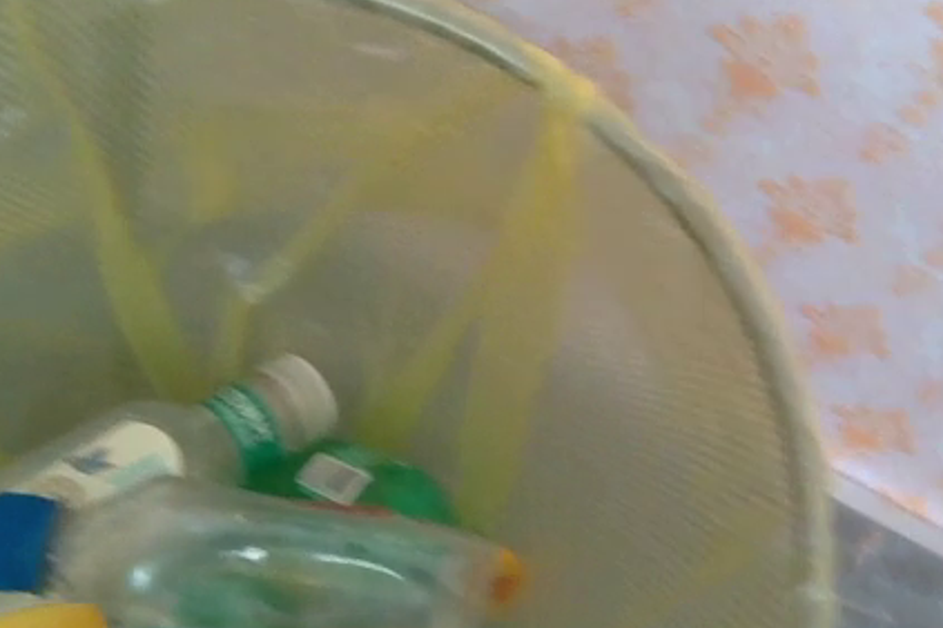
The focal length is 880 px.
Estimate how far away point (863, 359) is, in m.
0.542
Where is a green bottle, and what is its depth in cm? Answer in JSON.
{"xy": [339, 473], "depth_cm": 37.3}
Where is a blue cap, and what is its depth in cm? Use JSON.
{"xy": [12, 535], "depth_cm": 26.8}
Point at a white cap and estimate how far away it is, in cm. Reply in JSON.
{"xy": [299, 397], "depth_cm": 37.9}
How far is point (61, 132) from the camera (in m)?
0.248
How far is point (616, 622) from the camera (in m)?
0.269
